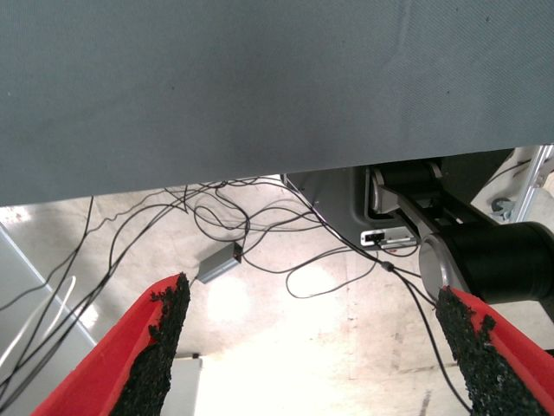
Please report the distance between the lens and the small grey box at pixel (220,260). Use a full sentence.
The small grey box at pixel (220,260) is at a depth of 1450 mm.

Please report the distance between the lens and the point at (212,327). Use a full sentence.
The point at (212,327) is at a depth of 1820 mm.

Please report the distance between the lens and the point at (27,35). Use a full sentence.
The point at (27,35) is at a depth of 167 mm.

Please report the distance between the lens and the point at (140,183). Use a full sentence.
The point at (140,183) is at a depth of 220 mm.

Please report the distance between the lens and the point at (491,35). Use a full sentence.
The point at (491,35) is at a depth of 179 mm.

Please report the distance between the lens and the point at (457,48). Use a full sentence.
The point at (457,48) is at a depth of 182 mm.

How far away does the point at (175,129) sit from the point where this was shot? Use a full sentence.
The camera sees the point at (175,129) at a depth of 200 mm.

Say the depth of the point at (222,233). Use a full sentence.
Along the camera's viewing axis, the point at (222,233) is 1412 mm out.

